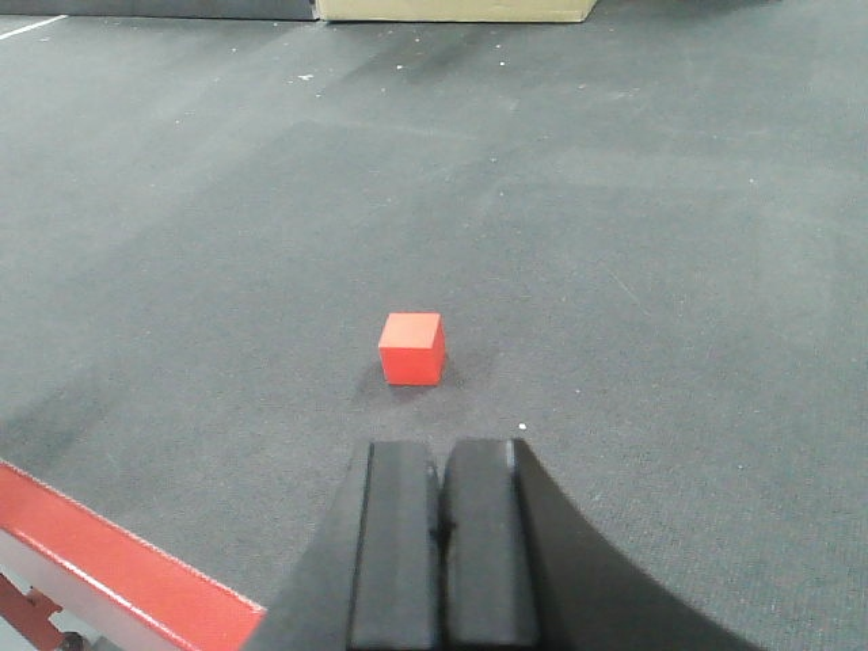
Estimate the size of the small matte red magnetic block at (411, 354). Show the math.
Physical size ≈ 4.7 cm
Edge pixels: (411, 313), (411, 384)
Size in pixels = 384 − 313 = 71 px
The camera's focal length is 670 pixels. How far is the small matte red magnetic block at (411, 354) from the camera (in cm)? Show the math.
Distance from the camera = focal length × physical size ÷ size in pixels = 670 × 4.7 ÷ 71 = 44.4 cm
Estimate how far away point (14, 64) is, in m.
1.196
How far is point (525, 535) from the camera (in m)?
0.091
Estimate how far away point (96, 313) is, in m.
0.557
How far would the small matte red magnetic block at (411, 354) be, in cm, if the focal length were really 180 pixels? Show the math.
Distance from the camera = focal length × physical size ÷ size in pixels = 180 × 4.7 ÷ 71 = 11.9 cm
